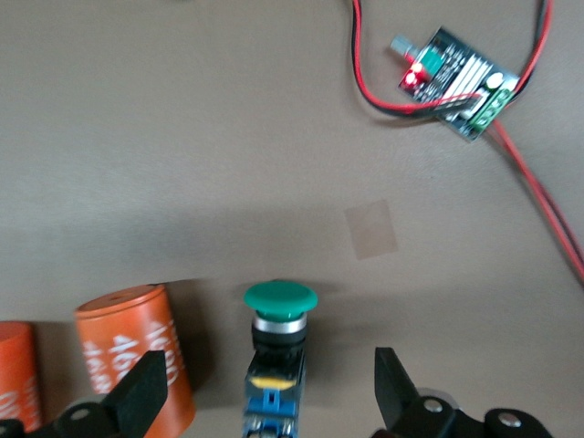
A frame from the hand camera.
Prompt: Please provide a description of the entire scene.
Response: Several items rest on a plain greyish-beige surface, including orange cylinders with white lettering, a push button with a green cap, and a small circuit board connected to red and black wires. The cylinders are at the lower left, the button is near the bottom centre, and the circuit board is at the upper right. Black gripper fingers are visible along the bottom edge.

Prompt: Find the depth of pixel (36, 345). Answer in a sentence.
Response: It's roughly 22.8 cm from the lens.

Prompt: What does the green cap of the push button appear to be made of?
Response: It appears to be plastic.

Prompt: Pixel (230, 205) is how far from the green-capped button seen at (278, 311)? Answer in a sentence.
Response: The distance is about 6.7 cm.

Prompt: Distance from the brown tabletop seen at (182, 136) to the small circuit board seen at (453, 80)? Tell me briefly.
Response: Approximately 14.8 cm.

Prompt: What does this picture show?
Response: The picture shows a robotic gripper's view of a plain surface holding orange cylinders, a green-capped push button, and a small wired circuit board.

